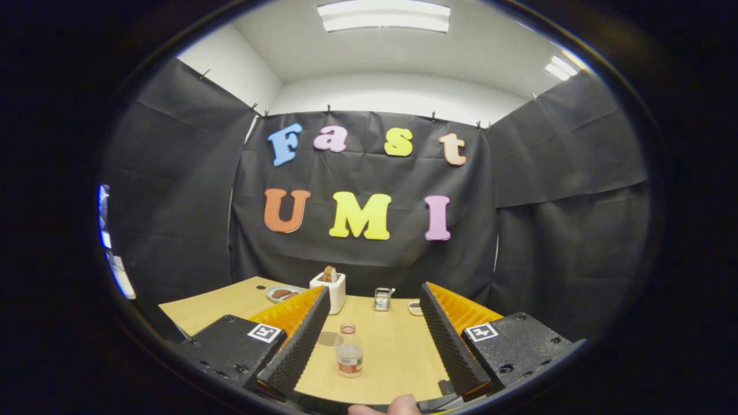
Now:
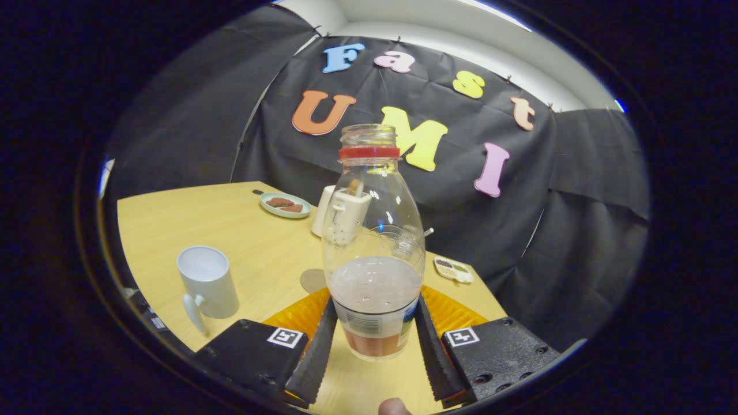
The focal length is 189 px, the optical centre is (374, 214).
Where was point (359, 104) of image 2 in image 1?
[313, 196]
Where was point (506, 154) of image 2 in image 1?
[446, 199]
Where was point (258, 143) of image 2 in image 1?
[243, 245]
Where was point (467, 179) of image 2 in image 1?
[418, 234]
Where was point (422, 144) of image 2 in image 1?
[374, 219]
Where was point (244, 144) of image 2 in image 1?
[232, 246]
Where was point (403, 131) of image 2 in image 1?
[355, 212]
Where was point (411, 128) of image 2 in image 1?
[361, 207]
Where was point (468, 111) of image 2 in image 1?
[404, 171]
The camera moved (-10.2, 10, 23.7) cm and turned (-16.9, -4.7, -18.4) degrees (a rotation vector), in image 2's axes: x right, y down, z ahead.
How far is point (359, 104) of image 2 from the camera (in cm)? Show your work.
Same point in image 1: (313, 196)
Lens distortion: too large to triangulate
Depth by eye ≈ 81.6 cm
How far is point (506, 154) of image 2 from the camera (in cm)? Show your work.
Same point in image 1: (446, 199)
Lens distortion: too large to triangulate
Depth by eye ≈ 75.8 cm
